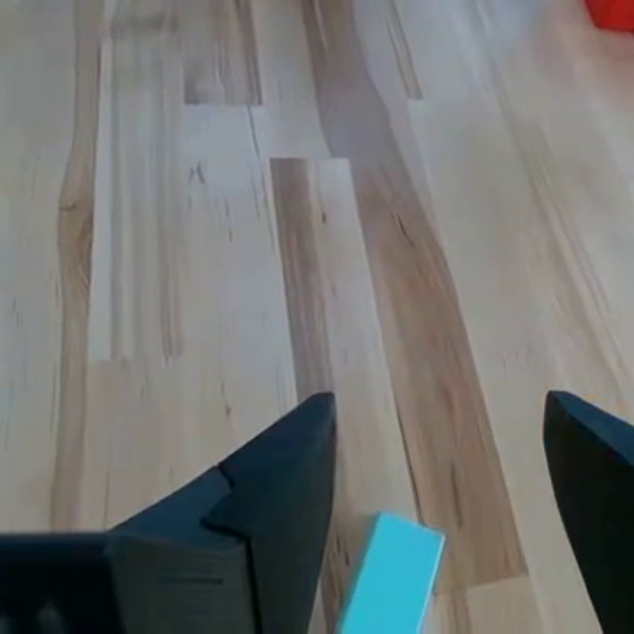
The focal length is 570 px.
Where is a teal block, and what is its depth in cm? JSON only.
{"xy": [391, 592], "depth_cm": 21.5}
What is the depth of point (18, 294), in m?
0.251
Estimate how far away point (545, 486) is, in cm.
26.3
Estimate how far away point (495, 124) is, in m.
0.366
